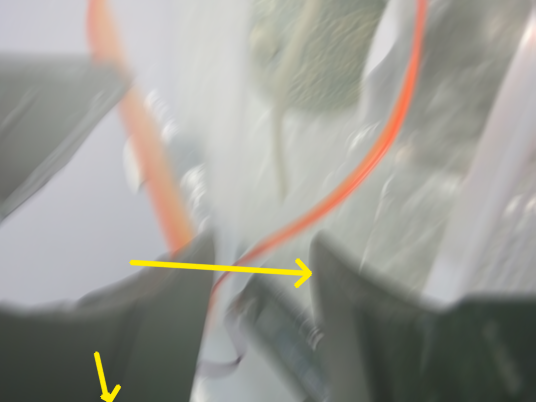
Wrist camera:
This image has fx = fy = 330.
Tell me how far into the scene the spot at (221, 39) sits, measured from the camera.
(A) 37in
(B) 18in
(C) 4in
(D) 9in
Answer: B
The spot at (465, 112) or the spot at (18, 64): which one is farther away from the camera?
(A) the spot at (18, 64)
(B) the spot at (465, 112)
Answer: B
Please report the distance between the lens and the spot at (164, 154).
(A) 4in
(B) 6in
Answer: B
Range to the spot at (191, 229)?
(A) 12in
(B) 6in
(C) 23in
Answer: B
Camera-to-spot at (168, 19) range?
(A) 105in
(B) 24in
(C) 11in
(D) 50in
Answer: B
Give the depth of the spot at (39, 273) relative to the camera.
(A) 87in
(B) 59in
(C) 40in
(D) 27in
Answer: D
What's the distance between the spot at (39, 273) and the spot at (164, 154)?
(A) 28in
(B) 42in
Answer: A
